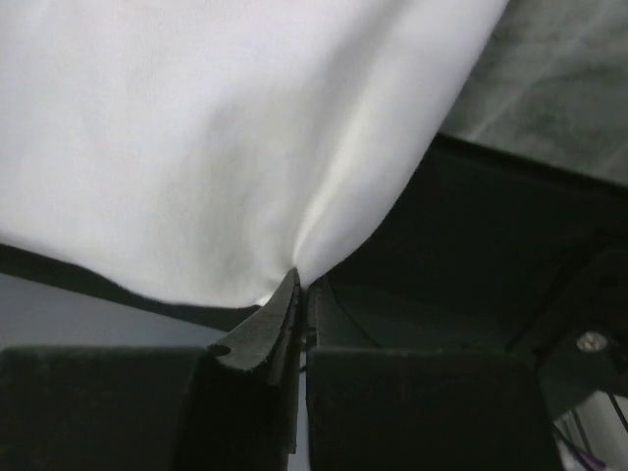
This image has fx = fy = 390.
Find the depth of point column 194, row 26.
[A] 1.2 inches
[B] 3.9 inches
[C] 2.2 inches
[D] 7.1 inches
B
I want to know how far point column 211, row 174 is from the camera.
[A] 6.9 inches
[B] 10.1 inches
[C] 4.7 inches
C
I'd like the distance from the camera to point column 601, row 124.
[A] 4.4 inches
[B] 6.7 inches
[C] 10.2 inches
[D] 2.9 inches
A
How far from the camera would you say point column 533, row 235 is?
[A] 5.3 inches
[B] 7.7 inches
A
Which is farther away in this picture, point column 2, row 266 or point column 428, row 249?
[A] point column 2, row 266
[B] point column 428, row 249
A
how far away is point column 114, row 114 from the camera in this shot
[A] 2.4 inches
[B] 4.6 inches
B
